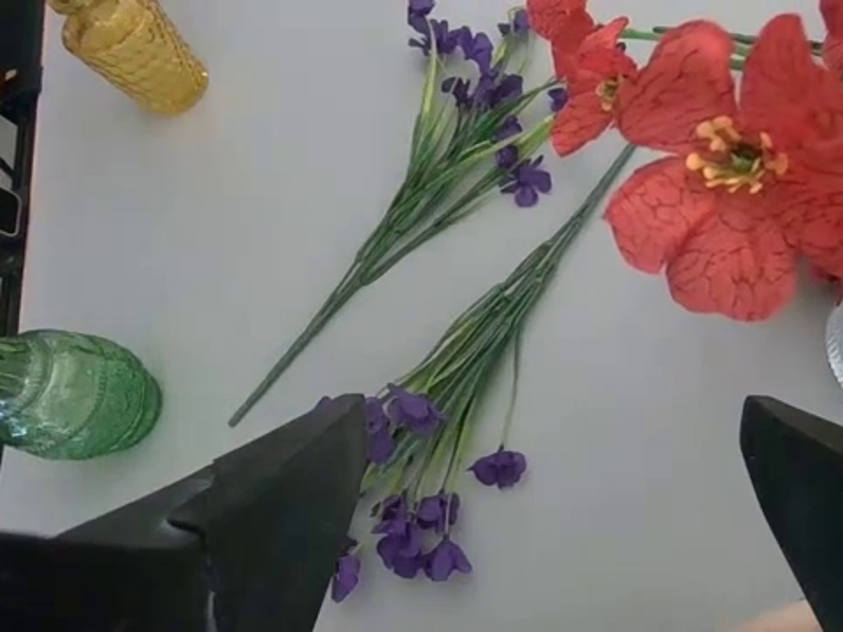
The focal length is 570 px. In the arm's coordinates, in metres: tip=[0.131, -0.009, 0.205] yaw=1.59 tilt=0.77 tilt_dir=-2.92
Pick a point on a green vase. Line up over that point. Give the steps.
Green vase: at (57, 392)
Going straight down, the gripper lands at: (604, 503)
Offset right in the image: about -0.284 m
Offset up in the image: about 0.053 m
Image right, in the arm's axes = (cos(yaw), sin(yaw)) = (cos(1.59), sin(1.59)) = (-0.019, 1.000)
Image up, in the arm's axes = (-sin(yaw), cos(yaw)) = (-1.000, -0.019)
Move = offset right * image right + offset up * image up = -0.284 * (-0.019, 1.000) + 0.053 * (-1.000, -0.019) = (-0.048, -0.285) m
Goal = tip + move = (0.131, -0.009) + (-0.048, -0.285) = (0.083, -0.294) m
Length of the move = sqrt((-0.048)^2 + (-0.285)^2) = 0.289 m
Lined up to begin with (within 0.02 m)? 0.289 >= 0.02, so no
